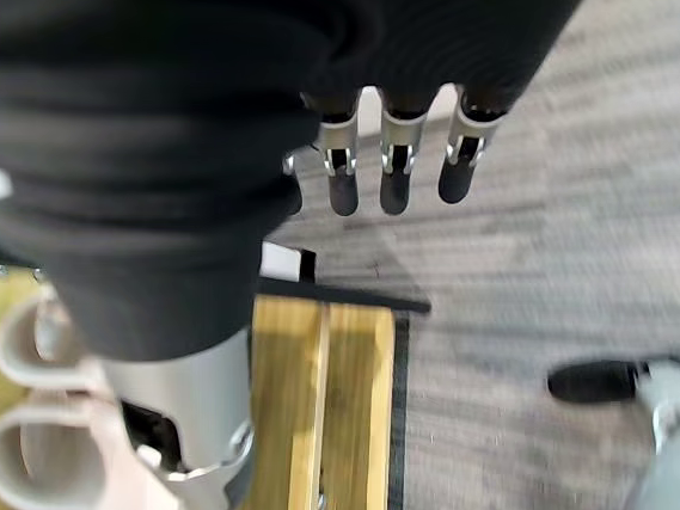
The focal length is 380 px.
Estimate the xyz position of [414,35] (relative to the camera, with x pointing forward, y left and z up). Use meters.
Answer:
(0.064, -0.012, 0.035)

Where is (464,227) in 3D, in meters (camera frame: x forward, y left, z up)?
(0.648, -0.209, 0.045)

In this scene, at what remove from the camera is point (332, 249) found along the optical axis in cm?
78.5

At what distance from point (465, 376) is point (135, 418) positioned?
619 mm

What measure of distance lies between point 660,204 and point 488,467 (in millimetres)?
444

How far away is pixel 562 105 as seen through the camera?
0.60 metres

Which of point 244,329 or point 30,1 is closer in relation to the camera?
point 30,1

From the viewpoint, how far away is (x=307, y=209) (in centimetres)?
83.7

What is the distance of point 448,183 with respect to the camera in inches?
7.08

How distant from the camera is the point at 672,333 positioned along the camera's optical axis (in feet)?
1.61

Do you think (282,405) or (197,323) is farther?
(282,405)

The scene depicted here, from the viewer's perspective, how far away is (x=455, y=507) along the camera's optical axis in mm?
587

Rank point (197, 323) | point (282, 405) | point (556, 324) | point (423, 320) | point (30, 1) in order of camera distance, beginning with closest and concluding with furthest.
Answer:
point (30, 1)
point (197, 323)
point (282, 405)
point (556, 324)
point (423, 320)

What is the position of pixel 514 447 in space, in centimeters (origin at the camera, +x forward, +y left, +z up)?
(56.0, -26.2, -29.0)

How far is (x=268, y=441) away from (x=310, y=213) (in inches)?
20.12

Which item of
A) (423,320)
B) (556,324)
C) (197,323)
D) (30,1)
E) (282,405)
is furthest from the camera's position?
(423,320)

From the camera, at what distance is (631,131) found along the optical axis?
1.816ft

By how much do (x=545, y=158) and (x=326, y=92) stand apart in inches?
24.60

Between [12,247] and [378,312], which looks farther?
[378,312]

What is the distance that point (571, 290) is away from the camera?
55.6 centimetres

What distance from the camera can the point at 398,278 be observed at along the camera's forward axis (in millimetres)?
696

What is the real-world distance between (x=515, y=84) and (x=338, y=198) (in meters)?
0.12

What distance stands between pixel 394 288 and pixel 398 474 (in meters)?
0.33
